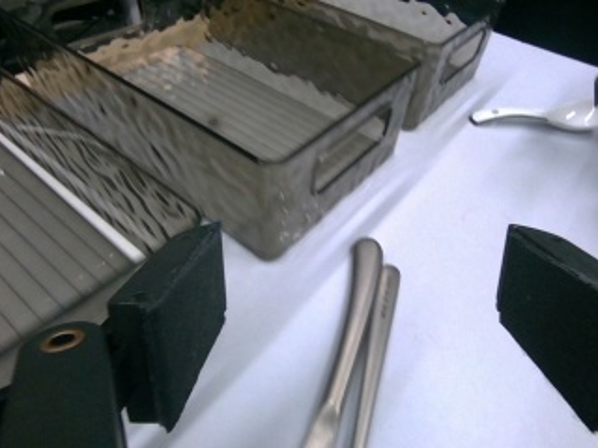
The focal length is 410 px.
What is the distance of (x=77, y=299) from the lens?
222 mm

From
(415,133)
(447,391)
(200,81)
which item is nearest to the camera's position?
(447,391)

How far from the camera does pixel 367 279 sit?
0.764 feet

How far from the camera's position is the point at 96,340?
0.065m

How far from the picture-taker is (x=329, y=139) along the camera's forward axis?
0.212m

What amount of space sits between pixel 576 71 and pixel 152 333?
53.9 cm

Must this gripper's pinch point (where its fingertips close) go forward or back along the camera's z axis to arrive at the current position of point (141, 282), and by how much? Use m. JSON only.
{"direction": "back", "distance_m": 0.036}

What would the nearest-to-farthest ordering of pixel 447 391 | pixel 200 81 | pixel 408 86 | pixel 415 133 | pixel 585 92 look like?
pixel 447 391
pixel 408 86
pixel 415 133
pixel 200 81
pixel 585 92

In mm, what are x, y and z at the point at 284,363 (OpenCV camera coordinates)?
(-7, 70, 204)

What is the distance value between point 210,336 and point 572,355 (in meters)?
0.075

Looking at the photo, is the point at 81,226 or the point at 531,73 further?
the point at 531,73

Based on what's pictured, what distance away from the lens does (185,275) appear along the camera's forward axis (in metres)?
0.081

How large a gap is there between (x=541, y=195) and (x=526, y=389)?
0.163 metres

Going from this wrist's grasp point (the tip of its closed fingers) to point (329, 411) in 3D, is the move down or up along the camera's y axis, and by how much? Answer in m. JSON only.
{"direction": "down", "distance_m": 0.078}

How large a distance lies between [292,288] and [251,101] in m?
0.195

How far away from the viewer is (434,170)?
312 mm

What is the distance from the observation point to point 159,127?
0.235m

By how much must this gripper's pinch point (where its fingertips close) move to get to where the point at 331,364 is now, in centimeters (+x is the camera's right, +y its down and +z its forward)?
(-0.1, 6.4, 9.1)

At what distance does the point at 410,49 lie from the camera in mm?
298

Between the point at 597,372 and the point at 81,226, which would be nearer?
the point at 597,372

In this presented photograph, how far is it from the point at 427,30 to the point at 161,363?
0.446 m

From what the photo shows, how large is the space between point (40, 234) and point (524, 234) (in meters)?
0.260

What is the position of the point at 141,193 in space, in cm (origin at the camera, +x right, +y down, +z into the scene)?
(-7.4, -1.5, 19.7)

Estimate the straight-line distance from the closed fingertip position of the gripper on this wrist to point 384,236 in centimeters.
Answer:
15.6

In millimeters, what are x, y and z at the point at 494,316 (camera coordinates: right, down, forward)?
(113, 53, 226)

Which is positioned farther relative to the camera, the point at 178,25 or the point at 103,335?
the point at 178,25

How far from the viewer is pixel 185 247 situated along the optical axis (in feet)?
0.295
